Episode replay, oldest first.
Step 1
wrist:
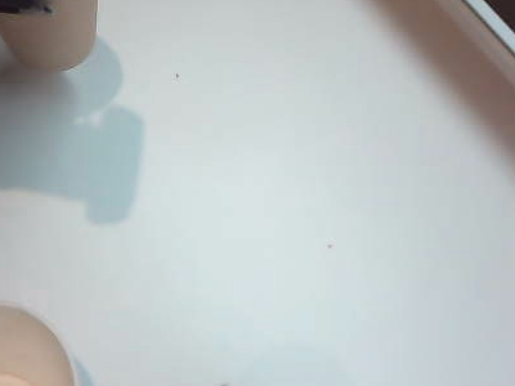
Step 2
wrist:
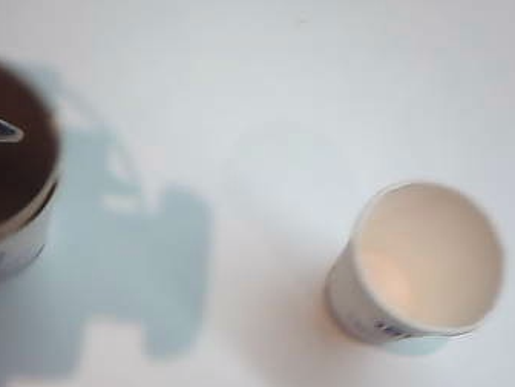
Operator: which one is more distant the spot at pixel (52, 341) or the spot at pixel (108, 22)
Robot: I think the spot at pixel (108, 22).
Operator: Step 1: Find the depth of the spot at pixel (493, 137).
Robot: The spot at pixel (493, 137) sits about 50.2 cm away.
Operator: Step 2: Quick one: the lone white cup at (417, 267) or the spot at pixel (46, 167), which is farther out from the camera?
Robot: The lone white cup at (417, 267) is more distant.
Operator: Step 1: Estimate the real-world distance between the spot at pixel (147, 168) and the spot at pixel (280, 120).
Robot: 11.0 cm
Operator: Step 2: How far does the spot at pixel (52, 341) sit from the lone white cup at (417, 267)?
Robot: About 19.6 cm apart.
